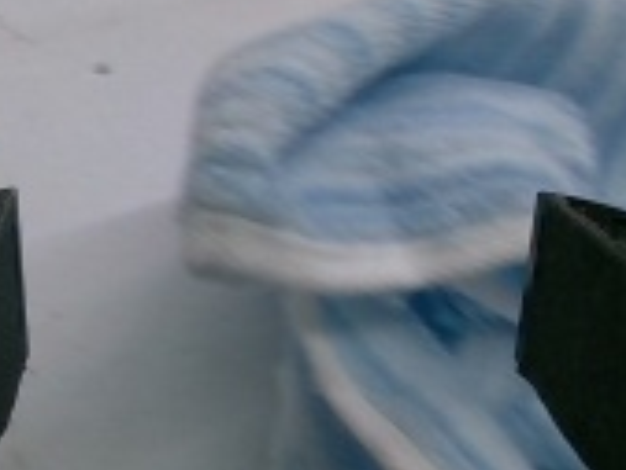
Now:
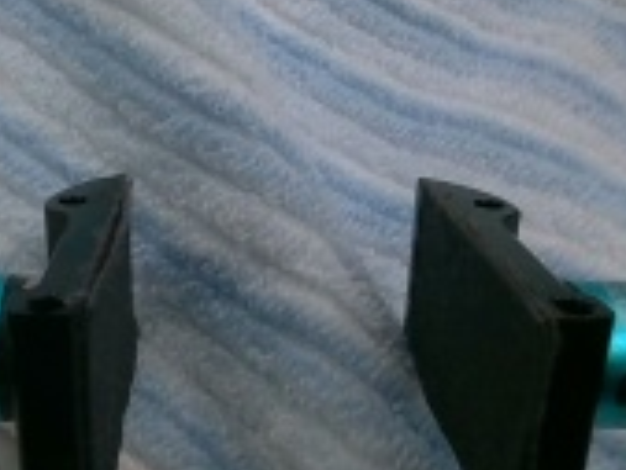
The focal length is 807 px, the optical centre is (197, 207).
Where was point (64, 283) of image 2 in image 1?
on the gripper
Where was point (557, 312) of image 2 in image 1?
on the gripper
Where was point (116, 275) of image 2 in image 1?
on the gripper
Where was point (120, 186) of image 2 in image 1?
on the gripper
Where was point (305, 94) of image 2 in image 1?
out of view
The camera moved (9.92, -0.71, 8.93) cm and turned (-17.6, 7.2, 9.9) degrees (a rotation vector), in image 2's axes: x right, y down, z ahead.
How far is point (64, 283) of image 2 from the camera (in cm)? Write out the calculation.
In image 1: it moves with the camera, so can't triangulate
Depth: about 7.5 cm
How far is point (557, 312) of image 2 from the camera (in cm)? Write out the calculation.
In image 1: it moves with the camera, so can't triangulate
Depth: about 7.0 cm
